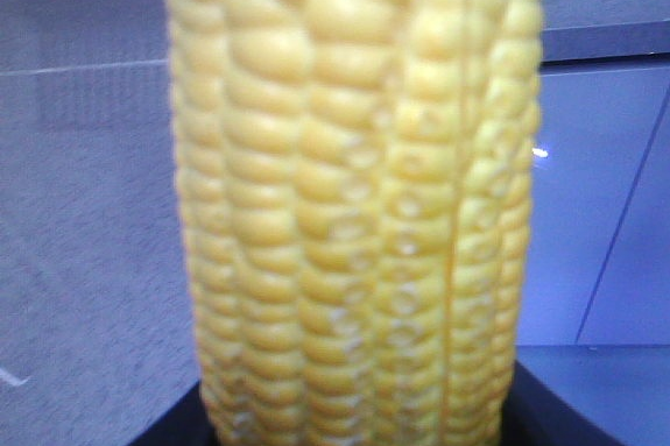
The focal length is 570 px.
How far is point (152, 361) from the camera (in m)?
0.40
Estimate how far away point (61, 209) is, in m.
0.50
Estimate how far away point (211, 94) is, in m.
0.07
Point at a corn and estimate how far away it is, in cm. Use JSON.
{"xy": [355, 122], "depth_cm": 6.7}
